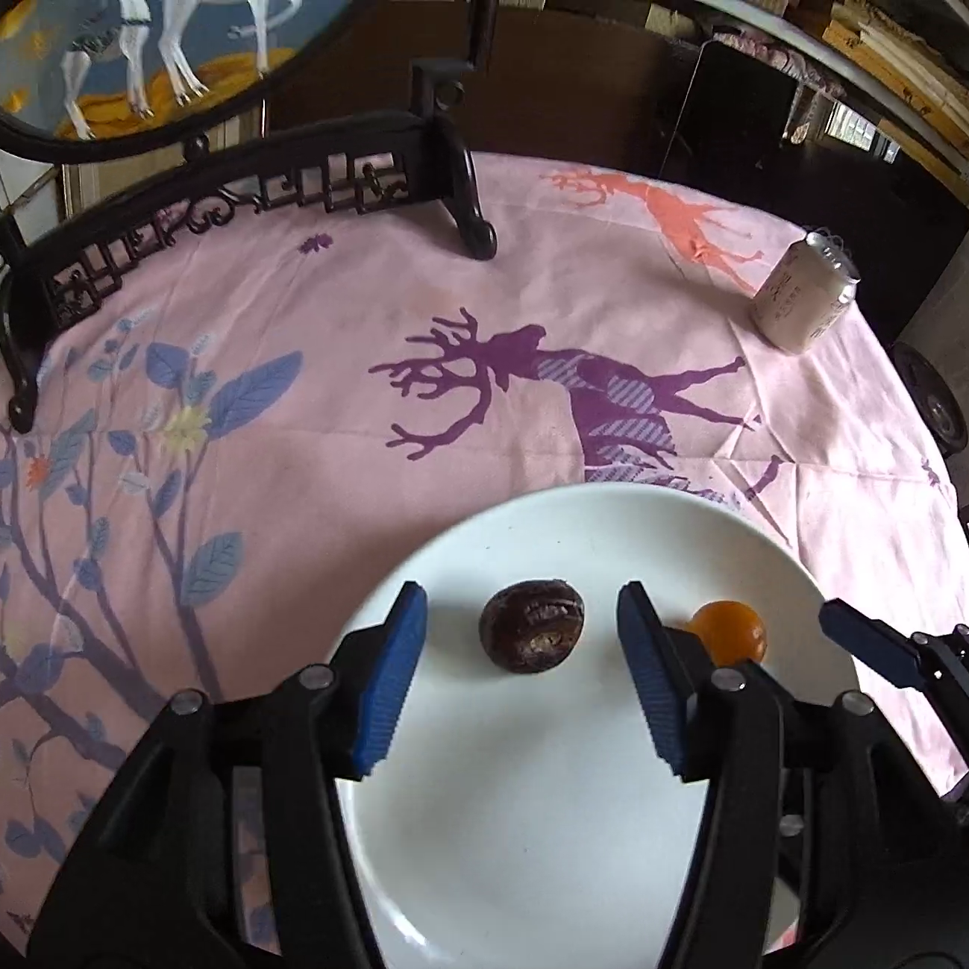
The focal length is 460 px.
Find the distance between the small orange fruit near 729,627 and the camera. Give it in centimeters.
17.1 centimeters
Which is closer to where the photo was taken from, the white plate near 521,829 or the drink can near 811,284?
The white plate
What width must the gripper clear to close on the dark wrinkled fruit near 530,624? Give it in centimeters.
3.9 centimeters
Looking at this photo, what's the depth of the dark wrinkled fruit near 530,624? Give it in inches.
6.3 inches
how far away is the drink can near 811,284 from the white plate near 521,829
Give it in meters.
0.374 meters
